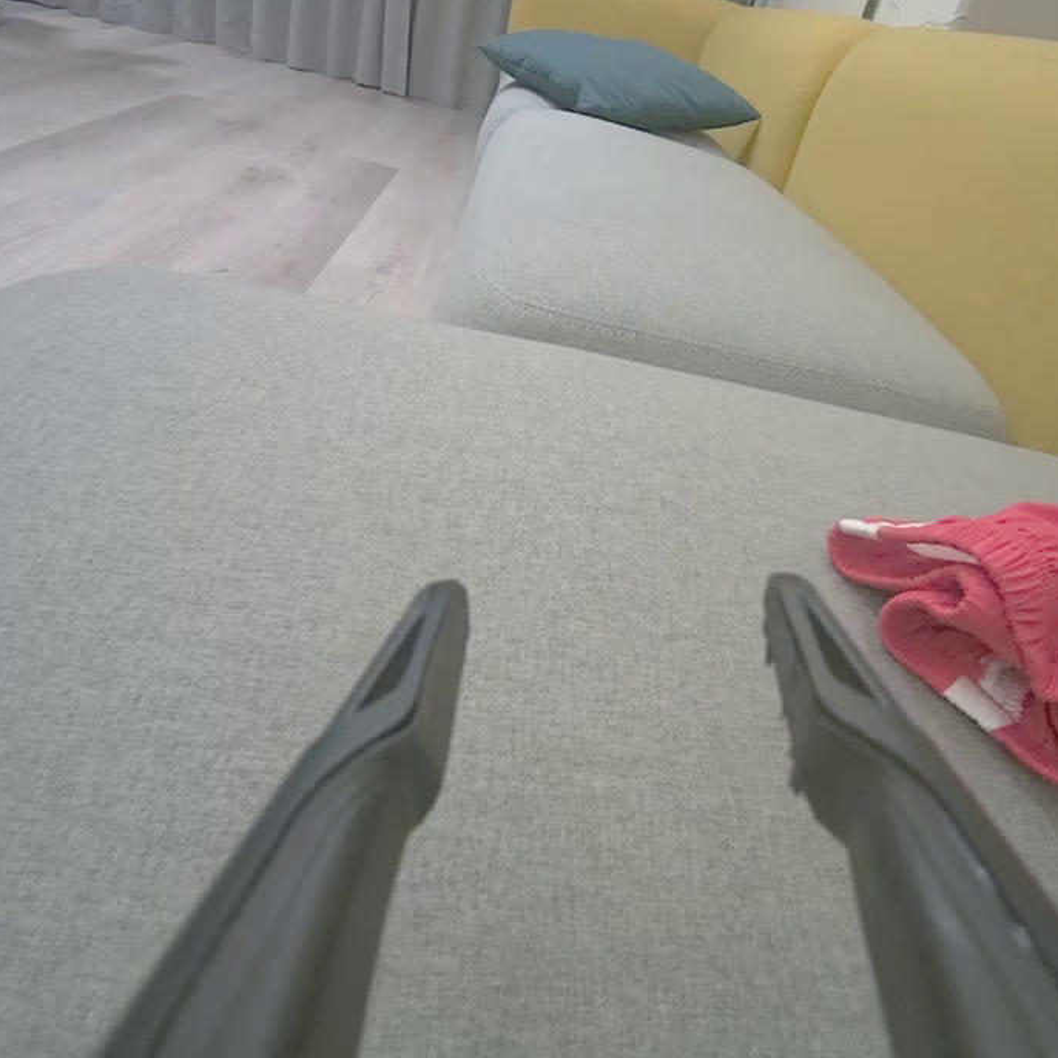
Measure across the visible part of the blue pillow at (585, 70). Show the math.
True size ≈ 65.1 cm
Endpoints: (482, 45), (757, 114)
Apparent size = √((757 − 482)² + (114 − 45)²) = 284 px
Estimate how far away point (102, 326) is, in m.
0.350
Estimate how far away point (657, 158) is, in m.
1.208
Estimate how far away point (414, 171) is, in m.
2.250
